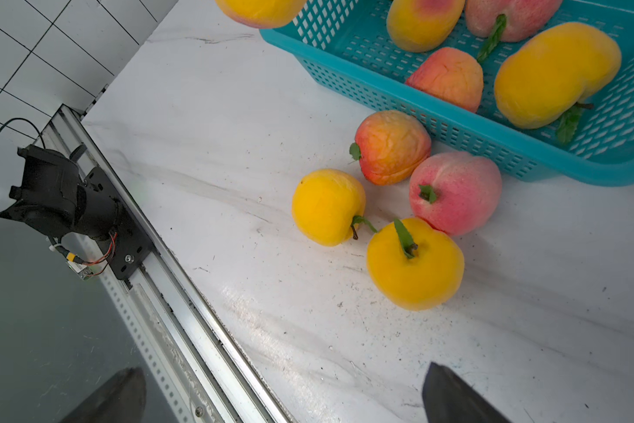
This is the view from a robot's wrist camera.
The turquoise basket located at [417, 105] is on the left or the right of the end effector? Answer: right
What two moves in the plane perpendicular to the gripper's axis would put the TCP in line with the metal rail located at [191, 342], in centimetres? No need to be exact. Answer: left by 12; down by 21
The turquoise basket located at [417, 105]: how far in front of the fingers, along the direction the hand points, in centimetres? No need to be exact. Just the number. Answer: 19
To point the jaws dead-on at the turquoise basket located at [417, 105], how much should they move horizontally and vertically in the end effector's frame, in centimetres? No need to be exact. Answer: right by 11; up by 6
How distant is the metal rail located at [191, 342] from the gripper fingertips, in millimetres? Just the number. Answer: 312
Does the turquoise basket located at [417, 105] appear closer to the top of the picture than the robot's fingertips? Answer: yes
